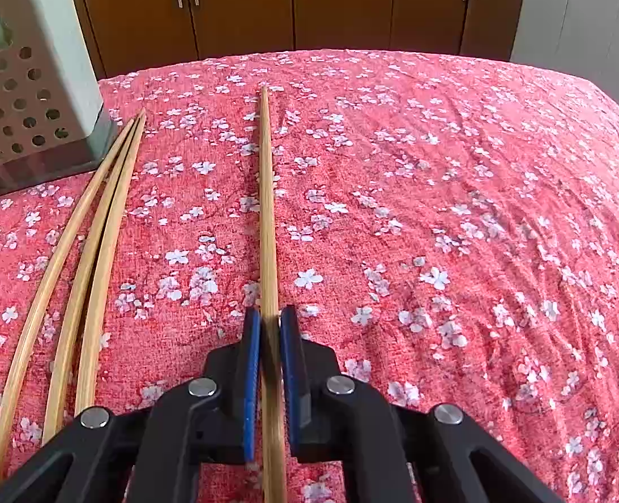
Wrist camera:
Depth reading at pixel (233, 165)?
about 187 millimeters
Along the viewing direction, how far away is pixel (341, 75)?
about 263 millimeters
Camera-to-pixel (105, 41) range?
about 942 millimeters
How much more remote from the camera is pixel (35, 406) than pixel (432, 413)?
about 27 millimeters
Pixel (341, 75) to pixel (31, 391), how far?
about 297 millimeters
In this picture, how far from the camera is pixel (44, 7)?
about 100 millimeters
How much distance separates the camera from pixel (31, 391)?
about 102 millimeters
